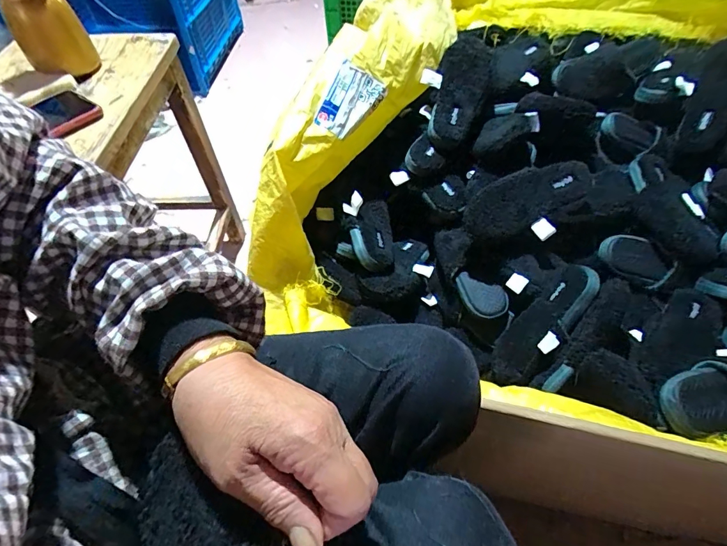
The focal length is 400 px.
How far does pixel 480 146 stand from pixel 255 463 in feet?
2.380

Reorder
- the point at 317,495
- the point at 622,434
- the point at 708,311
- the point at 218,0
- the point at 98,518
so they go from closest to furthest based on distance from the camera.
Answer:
the point at 317,495, the point at 98,518, the point at 622,434, the point at 708,311, the point at 218,0

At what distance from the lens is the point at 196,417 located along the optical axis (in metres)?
0.198

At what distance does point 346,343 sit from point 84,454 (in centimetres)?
18.7

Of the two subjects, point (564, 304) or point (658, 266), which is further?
point (658, 266)

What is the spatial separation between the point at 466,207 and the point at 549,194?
0.449 ft

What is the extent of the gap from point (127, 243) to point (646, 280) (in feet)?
2.476

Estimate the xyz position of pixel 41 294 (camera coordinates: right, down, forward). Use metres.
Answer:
(-0.200, 0.013, 0.250)

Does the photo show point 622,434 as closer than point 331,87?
Yes

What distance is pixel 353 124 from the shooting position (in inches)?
27.97

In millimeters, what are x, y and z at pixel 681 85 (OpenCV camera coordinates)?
(604, -355, 766)

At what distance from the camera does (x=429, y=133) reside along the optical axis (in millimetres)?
795

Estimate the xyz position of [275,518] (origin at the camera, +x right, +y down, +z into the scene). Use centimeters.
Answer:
(-4.2, 11.8, 19.3)

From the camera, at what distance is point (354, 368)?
304mm

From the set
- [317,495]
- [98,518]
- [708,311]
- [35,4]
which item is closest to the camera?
[317,495]

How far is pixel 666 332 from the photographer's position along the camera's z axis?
24.05 inches

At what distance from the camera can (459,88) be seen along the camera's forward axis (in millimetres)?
783

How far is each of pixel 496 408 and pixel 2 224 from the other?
0.431 m

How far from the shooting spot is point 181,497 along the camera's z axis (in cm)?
21.4

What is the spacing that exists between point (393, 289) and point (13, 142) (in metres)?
0.563

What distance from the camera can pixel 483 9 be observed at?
0.990 m

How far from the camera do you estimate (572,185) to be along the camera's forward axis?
2.223 feet

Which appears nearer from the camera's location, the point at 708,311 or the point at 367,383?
the point at 367,383
